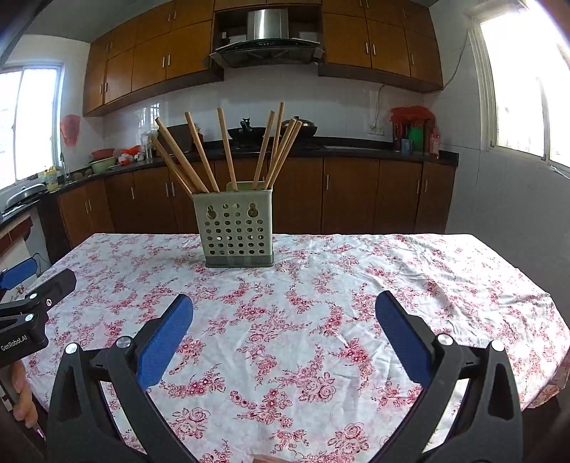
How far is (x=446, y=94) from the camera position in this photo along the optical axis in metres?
1.261

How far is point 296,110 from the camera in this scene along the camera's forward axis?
1.787 metres

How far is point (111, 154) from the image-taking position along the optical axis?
69.04 inches

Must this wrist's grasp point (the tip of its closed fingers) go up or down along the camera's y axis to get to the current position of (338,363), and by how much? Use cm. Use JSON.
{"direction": "down", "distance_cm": 11.0}

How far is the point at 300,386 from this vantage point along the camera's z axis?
183 millimetres

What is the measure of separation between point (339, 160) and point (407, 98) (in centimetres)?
123.7

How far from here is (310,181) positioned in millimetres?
1484

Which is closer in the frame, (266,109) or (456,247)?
(456,247)

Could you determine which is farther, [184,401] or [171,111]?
[171,111]

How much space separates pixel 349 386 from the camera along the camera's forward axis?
0.583ft

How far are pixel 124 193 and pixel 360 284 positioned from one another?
1.959 metres

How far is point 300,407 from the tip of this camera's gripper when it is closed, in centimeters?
13.7

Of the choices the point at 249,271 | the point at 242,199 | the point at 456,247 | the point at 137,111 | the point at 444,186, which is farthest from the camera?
the point at 137,111

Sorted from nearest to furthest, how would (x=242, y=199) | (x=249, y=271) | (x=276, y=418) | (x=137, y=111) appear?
(x=276, y=418), (x=242, y=199), (x=249, y=271), (x=137, y=111)

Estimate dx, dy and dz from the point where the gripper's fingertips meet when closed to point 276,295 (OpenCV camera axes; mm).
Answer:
(-13, 61, 194)

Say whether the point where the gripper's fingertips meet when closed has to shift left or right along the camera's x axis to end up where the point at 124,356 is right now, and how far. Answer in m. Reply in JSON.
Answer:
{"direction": "left", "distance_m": 0.058}

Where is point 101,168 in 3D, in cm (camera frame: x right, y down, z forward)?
(-191.4, -65.8, 162.7)

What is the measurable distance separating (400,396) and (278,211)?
1.463m

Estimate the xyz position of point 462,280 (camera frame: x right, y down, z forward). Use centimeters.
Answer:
(34.7, 9.7, 31.6)

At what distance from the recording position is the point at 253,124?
1841 millimetres

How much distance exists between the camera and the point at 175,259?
1.351ft

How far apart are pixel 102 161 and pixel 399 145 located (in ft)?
9.741

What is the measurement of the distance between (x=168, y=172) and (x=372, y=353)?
168.2 centimetres

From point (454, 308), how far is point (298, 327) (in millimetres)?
249

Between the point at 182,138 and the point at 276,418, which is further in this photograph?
the point at 182,138

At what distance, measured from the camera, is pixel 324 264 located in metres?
0.401

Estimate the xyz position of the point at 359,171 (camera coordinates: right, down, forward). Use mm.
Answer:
(529, -418, 1446)
